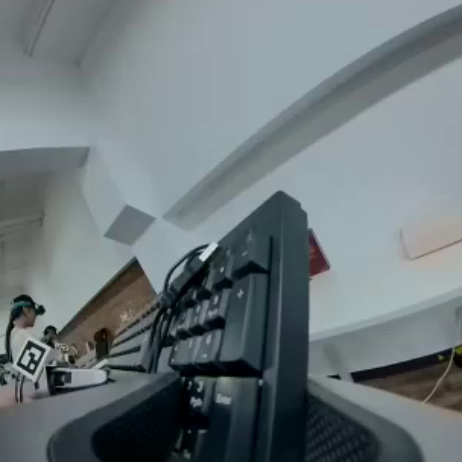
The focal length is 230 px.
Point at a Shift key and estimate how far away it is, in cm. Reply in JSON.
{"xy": [242, 350], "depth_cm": 9.6}
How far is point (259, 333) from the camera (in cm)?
10.1
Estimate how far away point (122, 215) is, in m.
1.163
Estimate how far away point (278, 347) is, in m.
0.096
